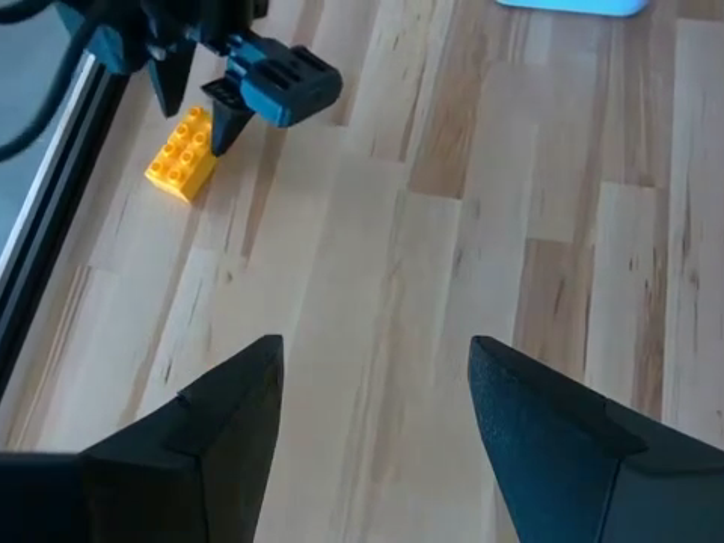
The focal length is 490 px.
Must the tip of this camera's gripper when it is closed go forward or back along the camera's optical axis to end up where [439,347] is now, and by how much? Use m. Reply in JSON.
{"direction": "forward", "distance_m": 0.196}

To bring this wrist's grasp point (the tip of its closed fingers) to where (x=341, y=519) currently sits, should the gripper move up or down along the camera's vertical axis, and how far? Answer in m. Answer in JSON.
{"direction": "down", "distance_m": 0.123}

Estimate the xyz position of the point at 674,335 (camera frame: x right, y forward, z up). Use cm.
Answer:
(18.9, 30.1, -3.9)

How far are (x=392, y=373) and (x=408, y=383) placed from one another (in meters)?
0.011

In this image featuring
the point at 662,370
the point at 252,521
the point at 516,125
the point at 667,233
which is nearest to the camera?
the point at 252,521

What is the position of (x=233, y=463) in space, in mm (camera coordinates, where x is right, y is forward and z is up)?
(-18, 66, -26)

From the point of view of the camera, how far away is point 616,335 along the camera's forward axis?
0.993ft

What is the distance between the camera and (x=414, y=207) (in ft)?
1.101

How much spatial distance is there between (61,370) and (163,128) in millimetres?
189

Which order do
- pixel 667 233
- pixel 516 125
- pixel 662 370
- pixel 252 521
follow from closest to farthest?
pixel 252 521, pixel 662 370, pixel 667 233, pixel 516 125

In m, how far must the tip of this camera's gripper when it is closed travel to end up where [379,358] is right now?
0.199

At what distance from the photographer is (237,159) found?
1.162 ft

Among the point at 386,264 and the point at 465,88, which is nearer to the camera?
the point at 386,264

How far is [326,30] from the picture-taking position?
386 mm

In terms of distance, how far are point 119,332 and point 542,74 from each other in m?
0.349

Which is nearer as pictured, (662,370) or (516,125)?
(662,370)

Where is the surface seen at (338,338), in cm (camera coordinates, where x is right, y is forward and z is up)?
(-1.5, 31.1, -4.3)

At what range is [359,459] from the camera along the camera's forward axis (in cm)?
28.8

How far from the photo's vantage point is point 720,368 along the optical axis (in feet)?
0.964

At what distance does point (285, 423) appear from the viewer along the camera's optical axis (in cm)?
29.6

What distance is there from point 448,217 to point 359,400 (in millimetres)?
134

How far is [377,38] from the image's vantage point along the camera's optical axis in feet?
1.249

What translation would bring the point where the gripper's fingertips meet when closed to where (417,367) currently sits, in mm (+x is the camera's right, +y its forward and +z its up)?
(29, 193, -39)

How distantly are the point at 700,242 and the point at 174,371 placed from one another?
0.347m

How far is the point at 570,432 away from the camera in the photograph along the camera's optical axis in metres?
0.071

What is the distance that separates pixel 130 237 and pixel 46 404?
0.124 m
